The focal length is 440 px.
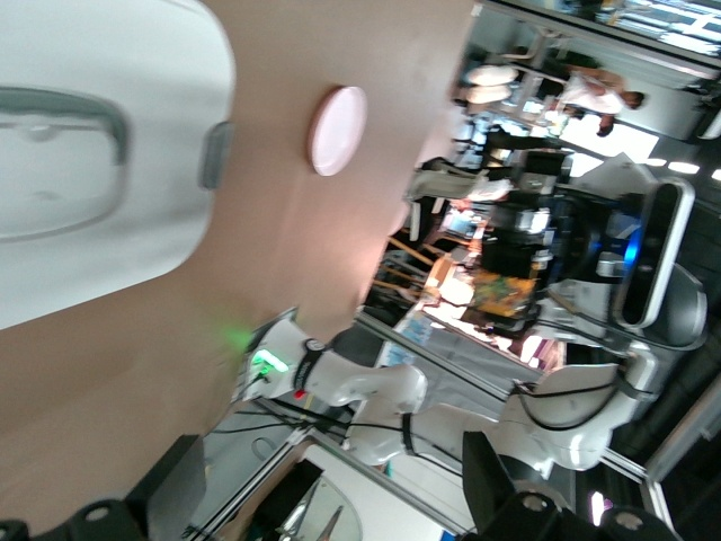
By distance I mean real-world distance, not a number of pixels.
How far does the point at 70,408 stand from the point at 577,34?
4.490 ft

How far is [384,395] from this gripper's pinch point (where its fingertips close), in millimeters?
792

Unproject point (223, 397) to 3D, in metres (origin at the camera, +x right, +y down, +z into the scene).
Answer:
(-0.314, 0.273, 0.973)

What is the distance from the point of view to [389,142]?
1.128m

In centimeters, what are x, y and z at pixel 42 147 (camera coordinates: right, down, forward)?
(-20.9, -8.3, 28.1)

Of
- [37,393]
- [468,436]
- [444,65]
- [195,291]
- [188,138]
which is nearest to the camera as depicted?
[468,436]

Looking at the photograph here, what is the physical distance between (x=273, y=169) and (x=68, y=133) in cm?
45.9

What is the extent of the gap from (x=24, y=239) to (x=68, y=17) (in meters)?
0.146

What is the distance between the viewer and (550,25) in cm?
115.8

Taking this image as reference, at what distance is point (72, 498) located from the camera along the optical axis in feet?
2.245

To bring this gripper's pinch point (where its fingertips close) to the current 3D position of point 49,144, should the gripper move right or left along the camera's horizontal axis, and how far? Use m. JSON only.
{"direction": "left", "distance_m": 0.197}

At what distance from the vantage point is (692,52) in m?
1.005

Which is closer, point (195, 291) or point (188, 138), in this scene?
point (188, 138)

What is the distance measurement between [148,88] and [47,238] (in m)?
0.130

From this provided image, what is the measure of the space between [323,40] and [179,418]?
74.0cm

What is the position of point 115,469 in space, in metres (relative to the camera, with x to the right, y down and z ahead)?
(-0.429, 0.335, 0.746)

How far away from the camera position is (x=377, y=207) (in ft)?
4.196

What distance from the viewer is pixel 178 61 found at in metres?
0.322

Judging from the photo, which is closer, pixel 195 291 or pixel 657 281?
pixel 657 281

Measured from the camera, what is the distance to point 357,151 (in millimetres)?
991

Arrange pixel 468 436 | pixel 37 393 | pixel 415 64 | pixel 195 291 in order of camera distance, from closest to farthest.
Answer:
1. pixel 468 436
2. pixel 37 393
3. pixel 195 291
4. pixel 415 64

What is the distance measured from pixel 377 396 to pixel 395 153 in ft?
2.155

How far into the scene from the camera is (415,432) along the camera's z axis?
83.2 centimetres

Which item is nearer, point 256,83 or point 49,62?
point 49,62

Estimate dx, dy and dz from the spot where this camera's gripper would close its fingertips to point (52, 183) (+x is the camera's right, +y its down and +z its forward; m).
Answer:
(-0.203, -0.125, 0.132)

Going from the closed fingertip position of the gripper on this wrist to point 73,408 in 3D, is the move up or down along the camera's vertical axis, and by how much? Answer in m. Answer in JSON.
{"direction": "down", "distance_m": 0.123}

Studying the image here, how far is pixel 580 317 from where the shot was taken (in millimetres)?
360
